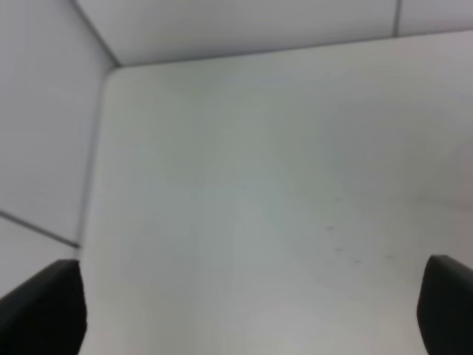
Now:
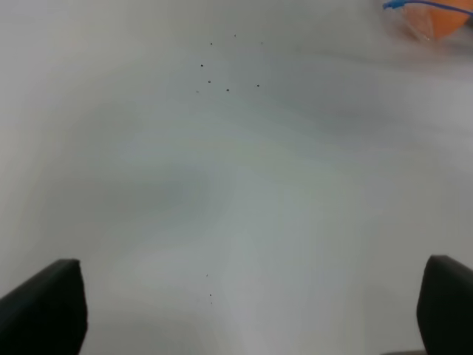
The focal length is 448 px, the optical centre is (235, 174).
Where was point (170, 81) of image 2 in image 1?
[286, 281]
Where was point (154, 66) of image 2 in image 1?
[268, 256]
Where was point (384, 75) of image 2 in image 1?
out of view
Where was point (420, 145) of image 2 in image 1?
out of view
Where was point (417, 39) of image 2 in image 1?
out of view
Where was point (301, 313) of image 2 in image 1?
out of view
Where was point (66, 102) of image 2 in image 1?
[189, 307]
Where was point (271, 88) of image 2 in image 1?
[397, 299]
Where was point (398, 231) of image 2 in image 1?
out of view
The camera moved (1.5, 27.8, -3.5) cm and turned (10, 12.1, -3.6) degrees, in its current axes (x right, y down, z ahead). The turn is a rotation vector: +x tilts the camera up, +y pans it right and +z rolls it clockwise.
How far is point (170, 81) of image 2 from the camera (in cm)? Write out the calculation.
In image 1: (286, 281)
Lens distortion: small
Corrected for the turn = (286, 281) rotated by (-10, -12.1, 3.6) degrees = (181, 369)
Parallax in y = 369 - 81 = 288 px
Pixels from centre = 369 - 174 = 195 px
Depth = (focal length * move down - pixels from centre * move ahead) / parallax = (448 * 27.8 - 195 * (-3.5)) / 288 = (12454.4 - (-682.5)) / 288 = 13136.9 / 288 = 45.6 cm
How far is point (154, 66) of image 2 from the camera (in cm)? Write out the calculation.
In image 1: (268, 256)
Lens distortion: small
Corrected for the turn = (268, 256) rotated by (-10, -12.1, 3.6) degrees = (164, 341)
Parallax in y = 341 - 66 = 275 px
Pixels from centre = 341 - 174 = 167 px
Depth = (focal length * move down - pixels from centre * move ahead) / parallax = (448 * 27.8 - 167 * (-3.5)) / 275 = (12454.4 - (-584.5)) / 275 = 13038.9 / 275 = 47.4 cm
